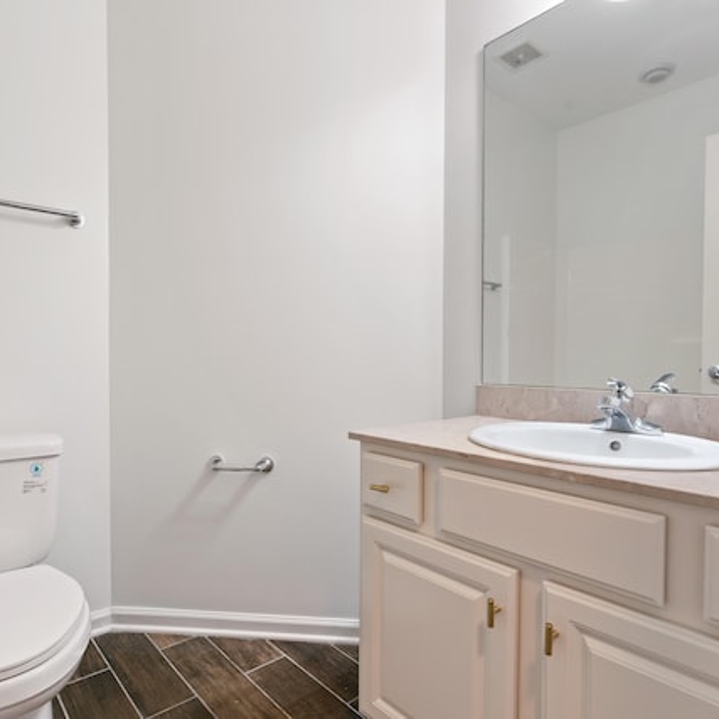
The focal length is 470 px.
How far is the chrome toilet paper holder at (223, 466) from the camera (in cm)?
168.2
